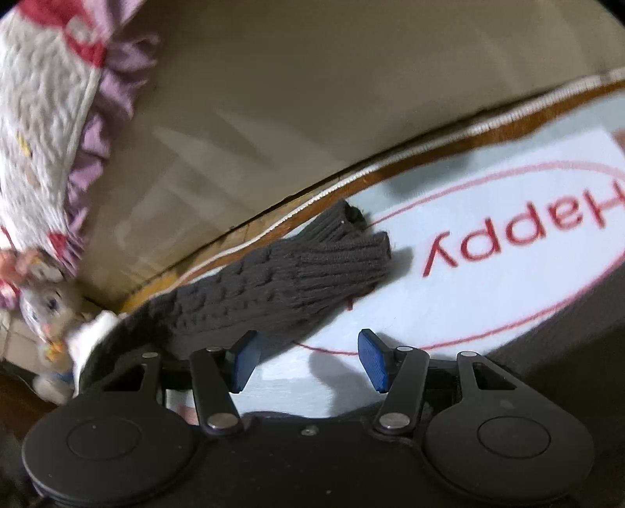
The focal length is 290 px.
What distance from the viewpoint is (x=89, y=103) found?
0.181m

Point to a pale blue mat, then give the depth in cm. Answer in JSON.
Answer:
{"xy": [488, 281], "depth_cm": 12.5}

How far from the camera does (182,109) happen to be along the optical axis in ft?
0.678

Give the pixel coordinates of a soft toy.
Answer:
[47,308]

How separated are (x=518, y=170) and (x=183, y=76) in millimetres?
246

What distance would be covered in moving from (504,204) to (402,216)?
67 mm

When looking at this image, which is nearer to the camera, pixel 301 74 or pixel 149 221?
pixel 301 74

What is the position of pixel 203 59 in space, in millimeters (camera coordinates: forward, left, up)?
(164, 80, 163)

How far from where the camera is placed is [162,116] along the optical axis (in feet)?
0.694

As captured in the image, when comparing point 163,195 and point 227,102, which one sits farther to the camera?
point 163,195

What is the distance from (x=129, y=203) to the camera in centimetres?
32.7

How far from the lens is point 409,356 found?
93 mm

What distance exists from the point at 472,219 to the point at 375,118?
118 millimetres

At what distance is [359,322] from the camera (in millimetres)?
166

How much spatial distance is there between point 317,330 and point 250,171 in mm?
180

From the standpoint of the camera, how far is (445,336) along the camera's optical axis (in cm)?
13.0

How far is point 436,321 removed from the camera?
13.7 cm

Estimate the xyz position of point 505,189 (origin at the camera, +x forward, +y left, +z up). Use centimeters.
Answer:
(13.4, -11.1, 5.0)

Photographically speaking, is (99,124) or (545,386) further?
(99,124)

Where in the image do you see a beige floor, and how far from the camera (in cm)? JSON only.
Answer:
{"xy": [274, 117], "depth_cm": 21.5}
